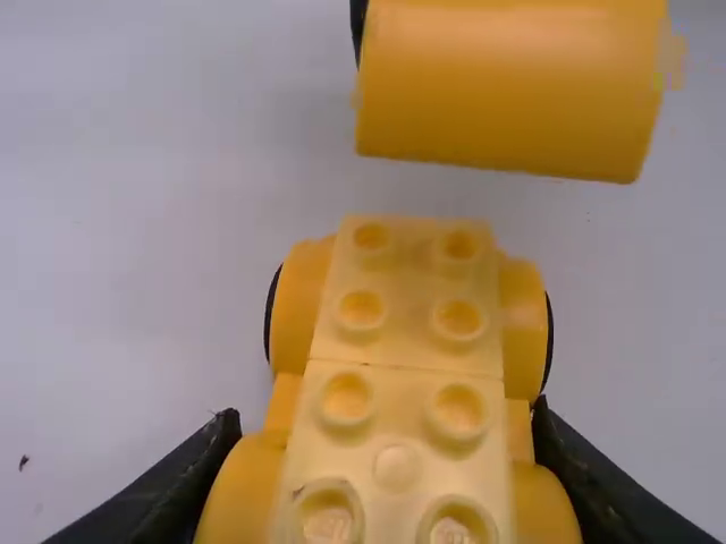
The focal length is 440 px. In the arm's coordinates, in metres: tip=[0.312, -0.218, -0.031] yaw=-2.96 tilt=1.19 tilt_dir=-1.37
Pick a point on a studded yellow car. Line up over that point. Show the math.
Studded yellow car: at (397, 391)
Spot straight below the gripper: (375, 436)
Error right in the picture: about 0.005 m
Error up in the picture: about -0.006 m (measured parallel to the ground, though from here the point appears above the landing spot)
Picture right, in the arm's axes = (cos(yaw), sin(yaw)) = (cos(-2.96), sin(-2.96)) = (-0.984, -0.181)
Picture up, in the arm's axes = (-sin(yaw), cos(yaw)) = (0.181, -0.984)
Move = error right * picture right + error up * picture up = 0.005 * (-0.984, -0.181) + (-0.006) * (0.181, -0.984) = (-0.006, 0.005) m
New position = tip + move = (0.312, -0.218) + (-0.006, 0.005) = (0.306, -0.213) m
Distance to move = sqrt((-0.006)^2 + 0.005^2) = 0.008 m
Lined up before moving (within 0.02 m)? 0.008 < 0.02, so yes
